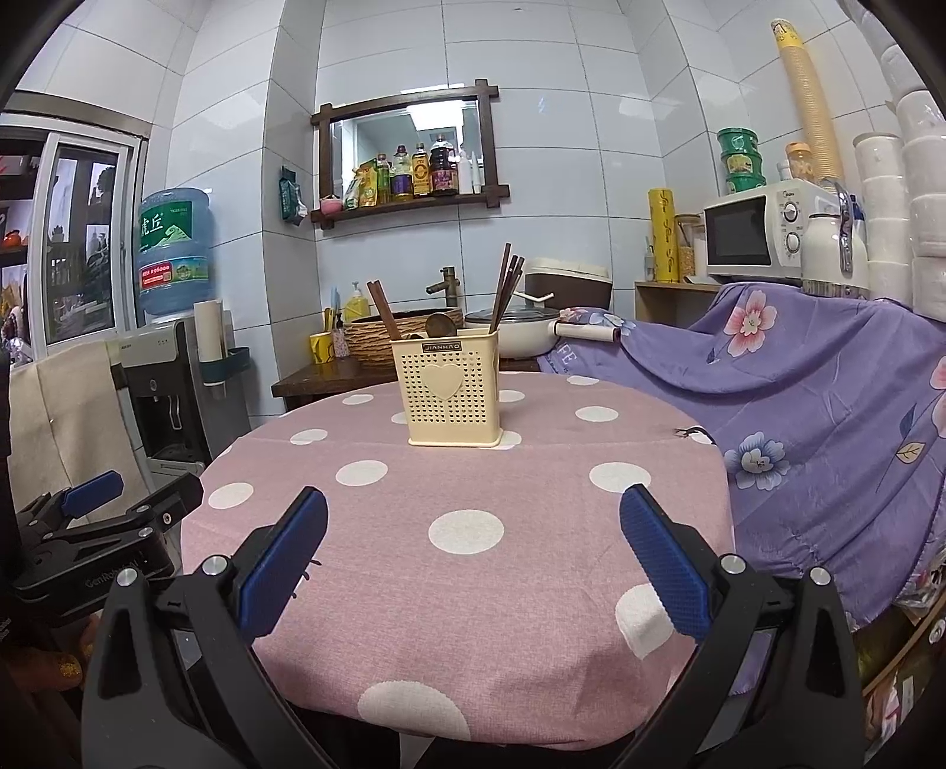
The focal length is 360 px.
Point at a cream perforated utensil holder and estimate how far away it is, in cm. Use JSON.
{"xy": [448, 377], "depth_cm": 47.7}
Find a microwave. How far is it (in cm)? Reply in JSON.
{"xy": [757, 228], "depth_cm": 67.1}
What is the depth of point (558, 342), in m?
0.987
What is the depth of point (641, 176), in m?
1.222
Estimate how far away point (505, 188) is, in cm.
122.2
